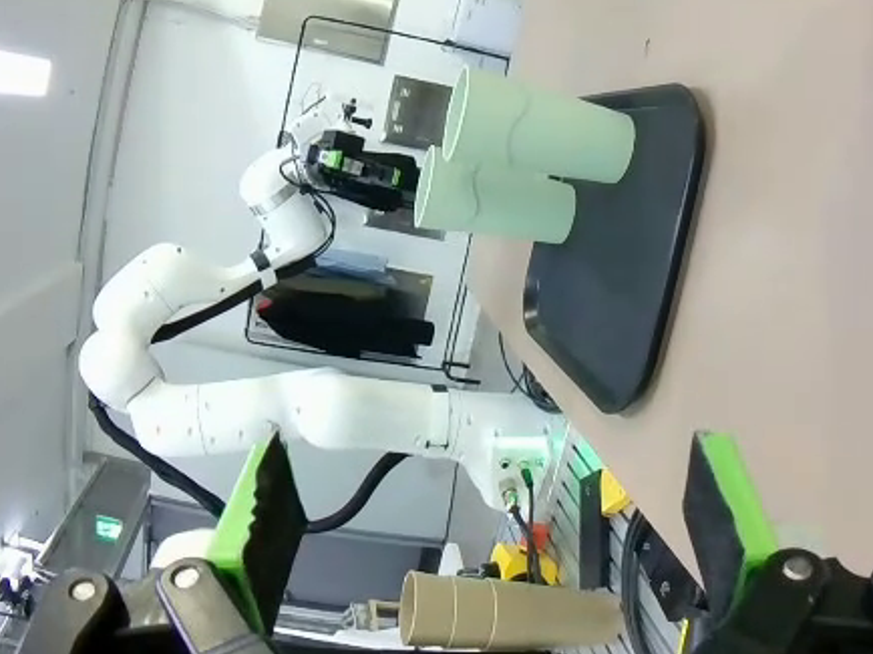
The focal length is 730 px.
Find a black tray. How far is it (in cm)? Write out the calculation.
Position in the image: (600, 290)
Opposite edges: (576, 383), (650, 89)
Span in the image = sqrt((650 - 576)^2 + (383 - 89)^2) = 303 px
True span: about 26.3 cm
Distance = focal length * true span / span in the image = 730 * 26.3 / 303 = 63.4 cm
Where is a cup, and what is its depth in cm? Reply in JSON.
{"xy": [505, 121], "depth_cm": 59.6}
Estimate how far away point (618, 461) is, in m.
0.56
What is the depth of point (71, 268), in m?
3.71
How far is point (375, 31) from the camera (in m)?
4.25
